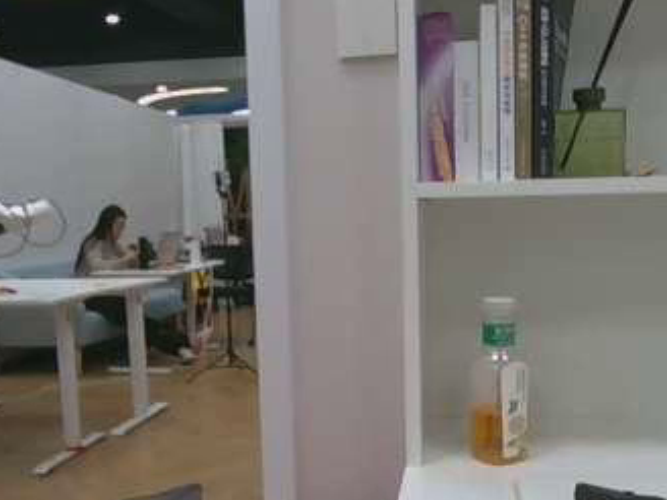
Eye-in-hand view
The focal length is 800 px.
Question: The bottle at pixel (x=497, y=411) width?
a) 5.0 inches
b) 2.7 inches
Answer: b)

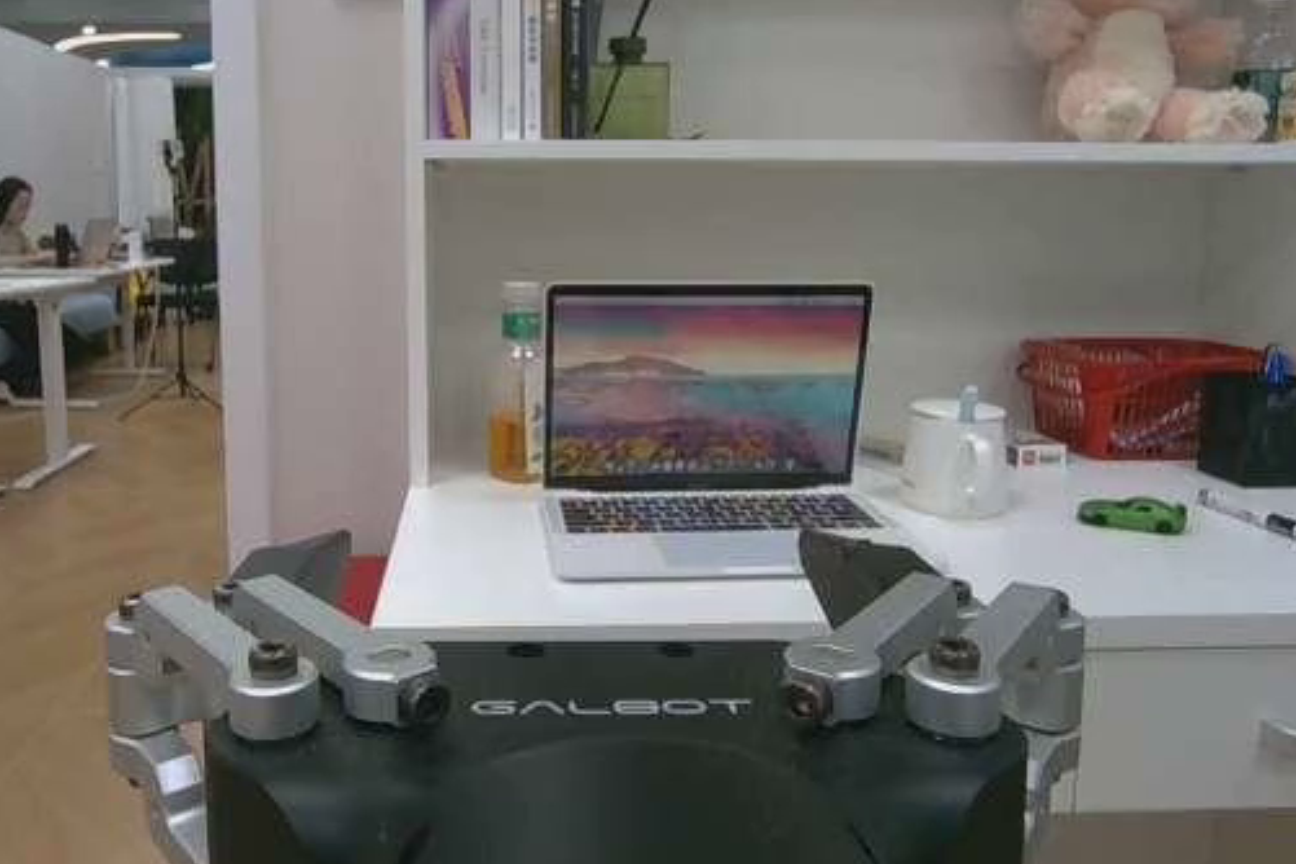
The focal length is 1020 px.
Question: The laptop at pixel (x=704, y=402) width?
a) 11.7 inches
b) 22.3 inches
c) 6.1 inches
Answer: a)

